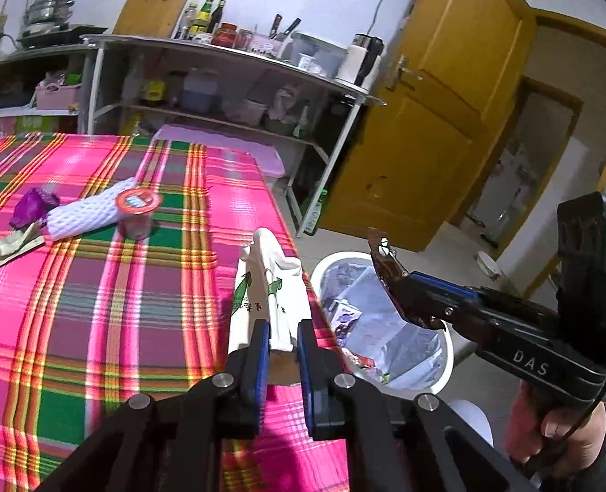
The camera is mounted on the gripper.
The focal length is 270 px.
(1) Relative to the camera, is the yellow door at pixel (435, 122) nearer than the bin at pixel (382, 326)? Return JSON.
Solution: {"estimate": false}
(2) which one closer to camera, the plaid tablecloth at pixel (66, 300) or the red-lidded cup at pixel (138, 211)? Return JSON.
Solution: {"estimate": "plaid tablecloth"}
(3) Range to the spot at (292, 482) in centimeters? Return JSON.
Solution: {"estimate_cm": 12.6}
